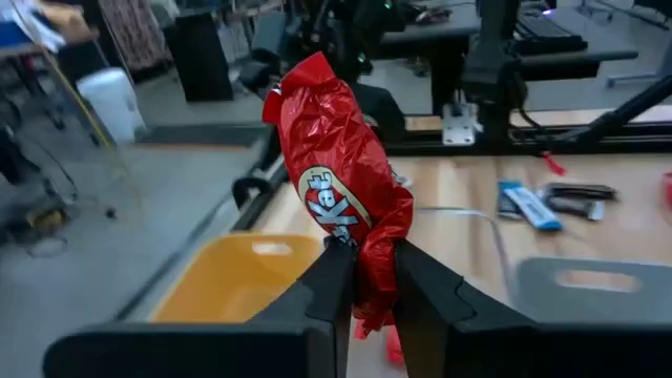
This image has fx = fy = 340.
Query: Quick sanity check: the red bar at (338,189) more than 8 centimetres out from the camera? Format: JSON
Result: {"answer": true}
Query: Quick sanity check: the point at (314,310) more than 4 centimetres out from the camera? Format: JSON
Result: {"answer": true}
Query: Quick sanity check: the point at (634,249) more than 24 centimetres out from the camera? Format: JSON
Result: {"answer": true}
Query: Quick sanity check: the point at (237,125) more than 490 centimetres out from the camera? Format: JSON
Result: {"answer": false}
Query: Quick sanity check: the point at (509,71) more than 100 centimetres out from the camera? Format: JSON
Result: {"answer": false}
